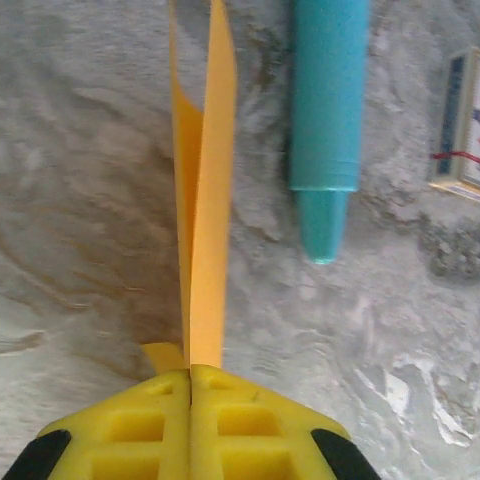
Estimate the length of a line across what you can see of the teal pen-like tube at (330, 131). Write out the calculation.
Real size ≈ 3.1 cm
Edge pixels: (292, 130), (360, 132)
Size in pixels = sqrt((360 - 292)^2 + (132 - 130)^2) = 68 px
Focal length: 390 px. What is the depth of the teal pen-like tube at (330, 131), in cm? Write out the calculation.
Depth = focal length * real size / size in pixels = 390 * 3.1 / 68 = 17.8 cm
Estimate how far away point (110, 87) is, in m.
0.162
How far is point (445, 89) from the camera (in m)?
0.257
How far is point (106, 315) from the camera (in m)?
0.166
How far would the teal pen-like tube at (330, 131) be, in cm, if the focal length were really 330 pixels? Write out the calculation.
Depth = focal length * real size / size in pixels = 330 * 3.1 / 68 = 15.0 cm
